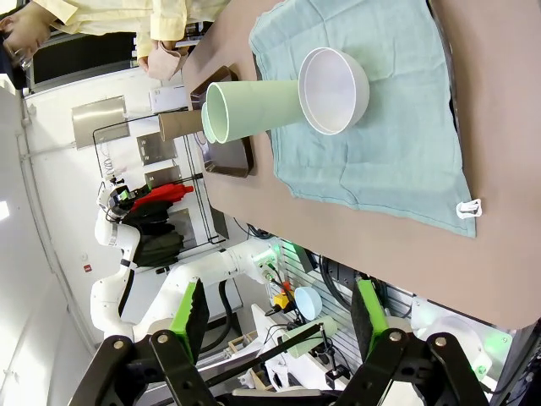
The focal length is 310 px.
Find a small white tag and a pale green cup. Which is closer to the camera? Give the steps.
Small white tag: pixel (470, 209), depth ≈ 28.0 cm
Pale green cup: pixel (243, 109), depth ≈ 39.0 cm
Depths: 28.0 < 39.0
Closer to the camera: small white tag
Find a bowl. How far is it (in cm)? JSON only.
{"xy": [333, 80], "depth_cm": 39.4}
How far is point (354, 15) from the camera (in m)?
0.334
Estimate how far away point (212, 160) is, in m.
1.044
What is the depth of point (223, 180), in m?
1.008
